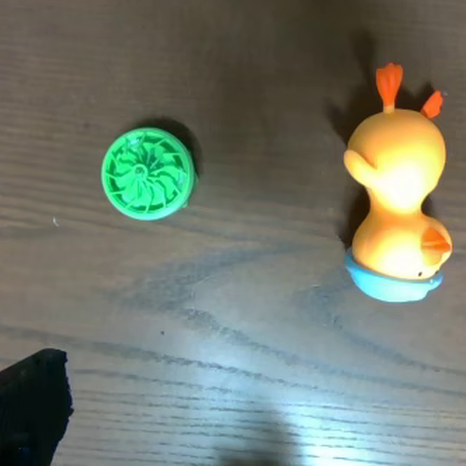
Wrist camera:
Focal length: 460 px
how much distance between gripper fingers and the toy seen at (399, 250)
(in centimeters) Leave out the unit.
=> 15.1
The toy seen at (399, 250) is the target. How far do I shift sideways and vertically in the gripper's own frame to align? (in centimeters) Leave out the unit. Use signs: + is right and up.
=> (6.1, -4.7)
